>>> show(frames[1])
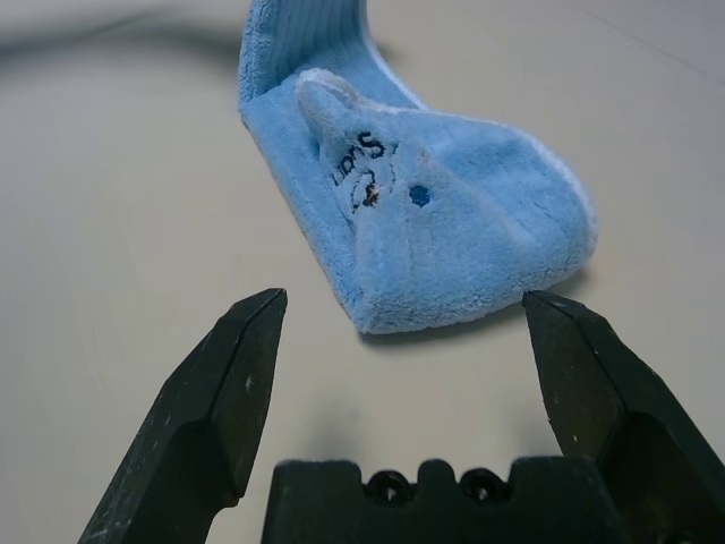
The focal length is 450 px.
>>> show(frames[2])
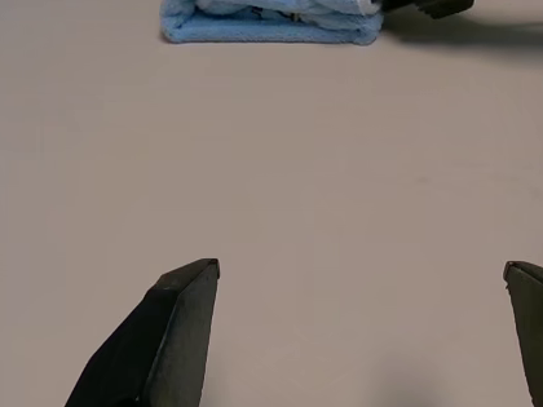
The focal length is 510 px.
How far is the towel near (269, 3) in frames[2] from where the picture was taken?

37.6 centimeters

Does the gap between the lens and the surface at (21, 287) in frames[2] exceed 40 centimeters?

Nope

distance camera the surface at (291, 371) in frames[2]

18.4 centimeters

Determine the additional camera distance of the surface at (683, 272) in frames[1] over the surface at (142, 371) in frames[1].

6.0 centimeters

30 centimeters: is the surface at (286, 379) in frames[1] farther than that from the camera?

Nope

